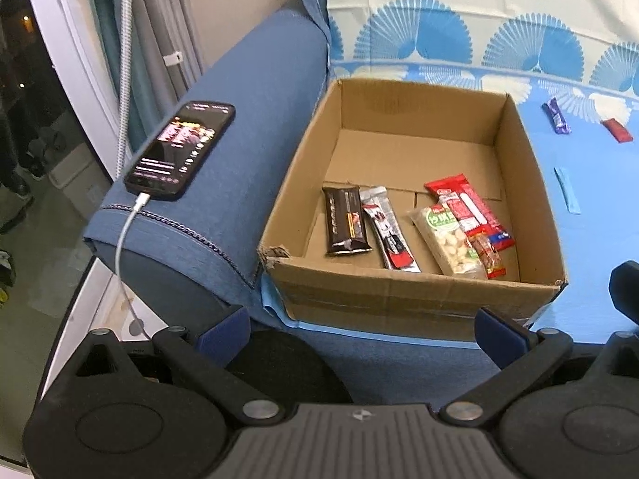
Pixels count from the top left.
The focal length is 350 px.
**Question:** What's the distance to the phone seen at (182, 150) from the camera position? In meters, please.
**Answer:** 0.328 meters or so.

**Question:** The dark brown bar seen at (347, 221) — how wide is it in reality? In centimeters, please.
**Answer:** About 4.6 centimeters, judging by the image.

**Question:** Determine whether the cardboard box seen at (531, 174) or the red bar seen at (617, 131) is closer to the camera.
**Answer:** The cardboard box is in front.

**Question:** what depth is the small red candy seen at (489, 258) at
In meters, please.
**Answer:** Close to 0.377 meters.

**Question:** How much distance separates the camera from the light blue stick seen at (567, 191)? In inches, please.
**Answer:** Around 19.8 inches.

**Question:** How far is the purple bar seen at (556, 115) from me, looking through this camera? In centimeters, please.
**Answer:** About 60.8 centimeters from the camera.

